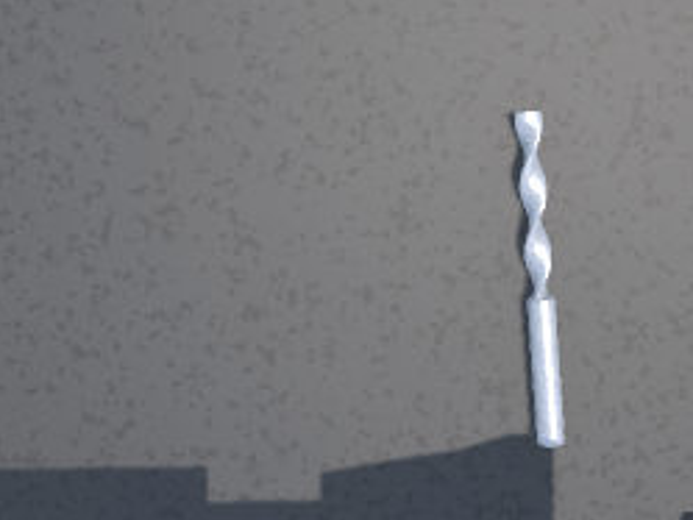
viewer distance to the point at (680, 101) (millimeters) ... 216
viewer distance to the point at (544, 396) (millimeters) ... 218
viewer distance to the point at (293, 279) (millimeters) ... 215
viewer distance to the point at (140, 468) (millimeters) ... 218
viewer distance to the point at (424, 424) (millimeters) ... 221
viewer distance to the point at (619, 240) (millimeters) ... 219
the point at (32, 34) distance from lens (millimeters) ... 205
